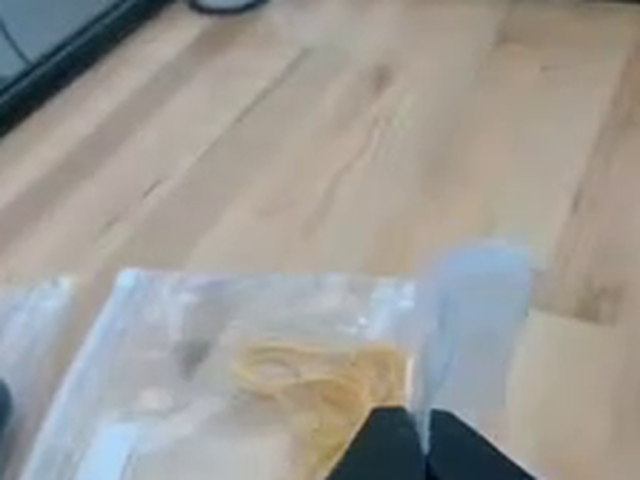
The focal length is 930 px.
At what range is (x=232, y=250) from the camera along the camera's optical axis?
492 millimetres

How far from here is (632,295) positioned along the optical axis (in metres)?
0.437

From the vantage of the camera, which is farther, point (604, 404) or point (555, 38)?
point (555, 38)

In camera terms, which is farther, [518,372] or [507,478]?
[518,372]

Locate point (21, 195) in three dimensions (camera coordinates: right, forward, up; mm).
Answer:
(-177, 555, 26)

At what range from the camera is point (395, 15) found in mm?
708

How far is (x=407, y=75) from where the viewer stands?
632 millimetres

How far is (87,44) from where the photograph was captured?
26.96 inches

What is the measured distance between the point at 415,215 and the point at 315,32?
247 mm

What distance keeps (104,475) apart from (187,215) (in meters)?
0.185

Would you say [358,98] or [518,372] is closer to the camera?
[518,372]

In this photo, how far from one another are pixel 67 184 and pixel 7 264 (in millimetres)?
76

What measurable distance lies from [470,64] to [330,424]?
1.083ft

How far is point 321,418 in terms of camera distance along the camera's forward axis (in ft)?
1.286

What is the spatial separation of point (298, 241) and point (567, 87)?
0.731 ft

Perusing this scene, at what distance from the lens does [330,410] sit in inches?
15.54

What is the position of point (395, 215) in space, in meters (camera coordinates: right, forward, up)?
(0.041, 0.503, 0.013)

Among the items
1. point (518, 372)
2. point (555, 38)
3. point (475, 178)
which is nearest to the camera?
point (518, 372)

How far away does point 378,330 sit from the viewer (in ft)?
1.418

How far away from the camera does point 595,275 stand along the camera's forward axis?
451 mm

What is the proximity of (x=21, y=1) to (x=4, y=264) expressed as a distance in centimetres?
254.4

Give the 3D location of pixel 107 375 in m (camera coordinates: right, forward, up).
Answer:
(-0.097, 0.421, -0.062)

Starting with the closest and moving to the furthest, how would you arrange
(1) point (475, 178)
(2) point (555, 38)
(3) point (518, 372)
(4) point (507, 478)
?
1. (4) point (507, 478)
2. (3) point (518, 372)
3. (1) point (475, 178)
4. (2) point (555, 38)
